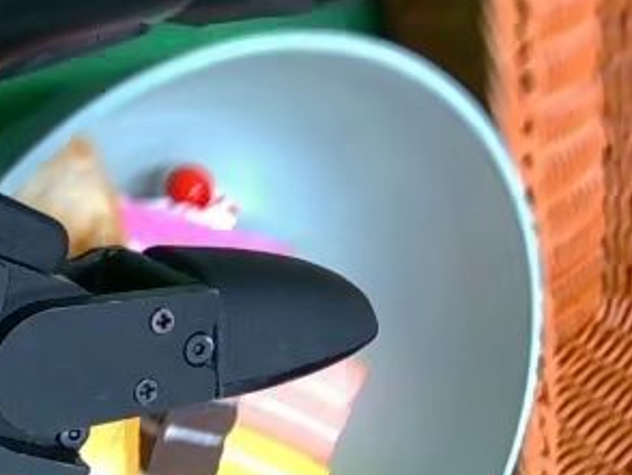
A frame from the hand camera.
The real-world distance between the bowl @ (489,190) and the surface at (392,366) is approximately 8 centimetres.
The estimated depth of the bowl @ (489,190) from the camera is 24 centimetres.
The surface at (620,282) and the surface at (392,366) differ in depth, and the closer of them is the surface at (392,366).
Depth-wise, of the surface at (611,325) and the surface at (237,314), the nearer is the surface at (237,314).
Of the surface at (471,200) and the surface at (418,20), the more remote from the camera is the surface at (418,20).
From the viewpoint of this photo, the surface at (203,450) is 22 centimetres away.
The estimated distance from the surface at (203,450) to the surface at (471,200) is 10 centimetres.
